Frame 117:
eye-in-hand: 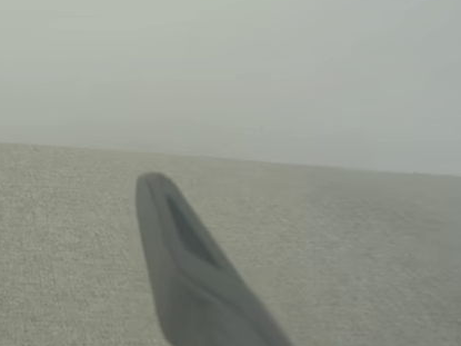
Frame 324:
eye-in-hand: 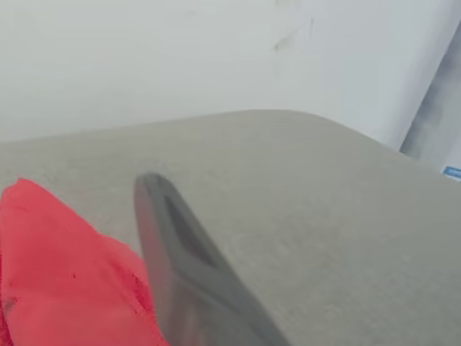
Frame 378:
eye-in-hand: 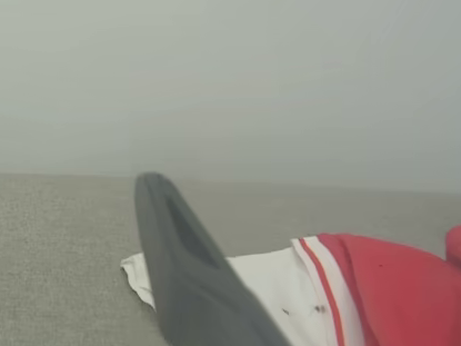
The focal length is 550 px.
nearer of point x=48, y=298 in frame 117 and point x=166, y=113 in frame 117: point x=48, y=298 in frame 117
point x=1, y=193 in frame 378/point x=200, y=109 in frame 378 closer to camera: point x=1, y=193 in frame 378
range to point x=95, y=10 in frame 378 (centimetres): 54
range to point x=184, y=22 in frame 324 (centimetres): 73
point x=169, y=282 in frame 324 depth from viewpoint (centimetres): 9
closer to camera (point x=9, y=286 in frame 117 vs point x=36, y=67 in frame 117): point x=9, y=286 in frame 117
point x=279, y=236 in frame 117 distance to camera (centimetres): 42
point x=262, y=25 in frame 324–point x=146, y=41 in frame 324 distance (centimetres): 20
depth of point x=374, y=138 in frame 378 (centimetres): 72
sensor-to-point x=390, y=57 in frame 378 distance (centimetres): 67
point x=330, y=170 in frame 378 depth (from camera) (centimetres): 72
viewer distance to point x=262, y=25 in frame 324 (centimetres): 83
